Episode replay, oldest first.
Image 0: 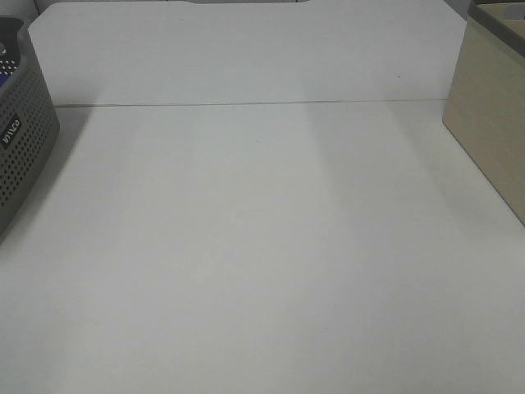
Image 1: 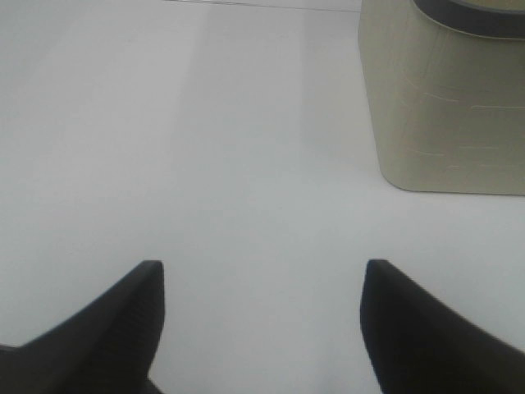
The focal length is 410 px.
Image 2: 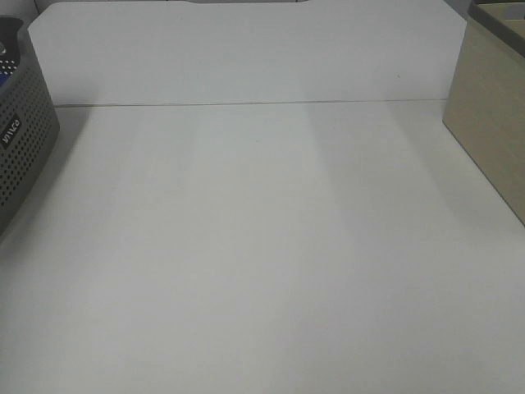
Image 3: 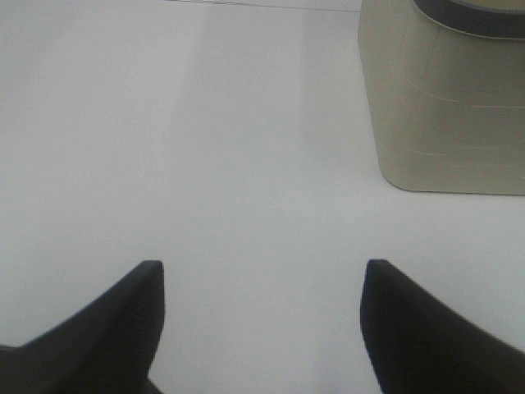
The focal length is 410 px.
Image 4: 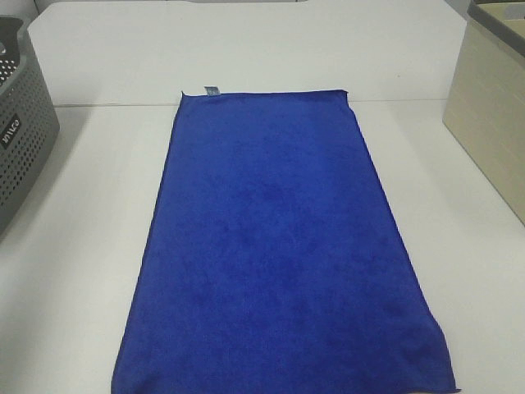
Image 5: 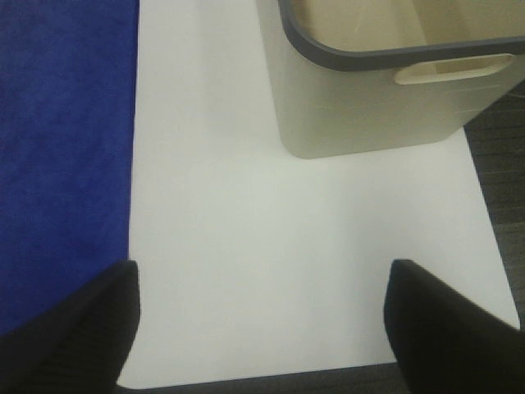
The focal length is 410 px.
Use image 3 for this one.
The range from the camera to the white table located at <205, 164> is 453mm.
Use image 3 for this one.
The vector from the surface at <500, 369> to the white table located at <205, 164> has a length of 403mm.
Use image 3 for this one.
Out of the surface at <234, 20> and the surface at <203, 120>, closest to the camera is the surface at <203, 120>.
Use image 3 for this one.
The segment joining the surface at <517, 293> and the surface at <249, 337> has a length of 239mm.
